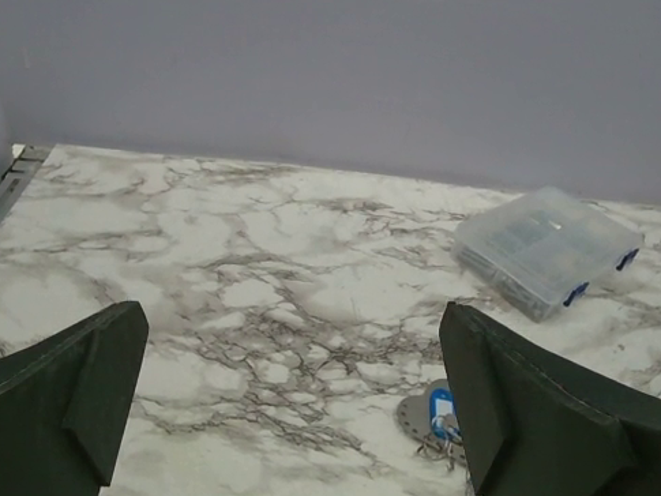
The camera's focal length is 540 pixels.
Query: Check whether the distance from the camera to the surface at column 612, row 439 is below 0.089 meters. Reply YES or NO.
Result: YES.
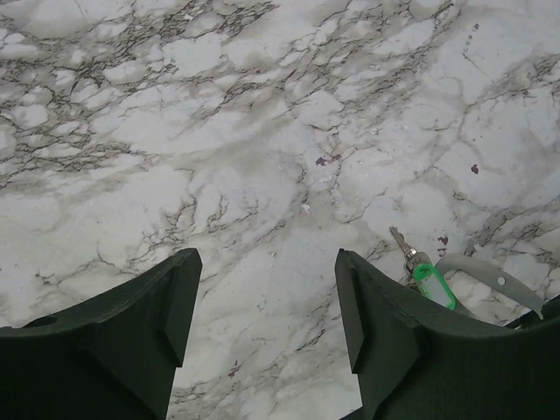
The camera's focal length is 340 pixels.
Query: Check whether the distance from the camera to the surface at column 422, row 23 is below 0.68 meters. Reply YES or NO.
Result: YES.
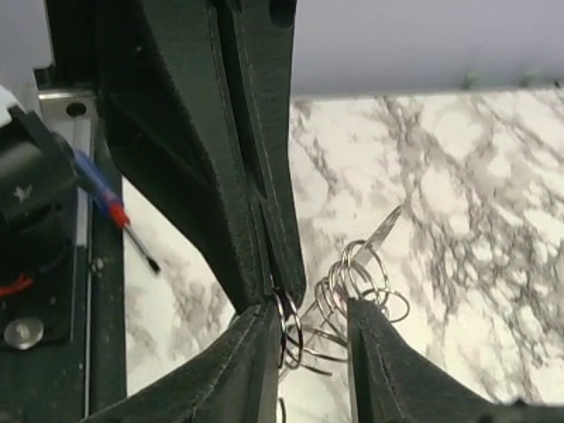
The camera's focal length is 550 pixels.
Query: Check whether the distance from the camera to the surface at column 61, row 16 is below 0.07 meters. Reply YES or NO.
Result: NO.
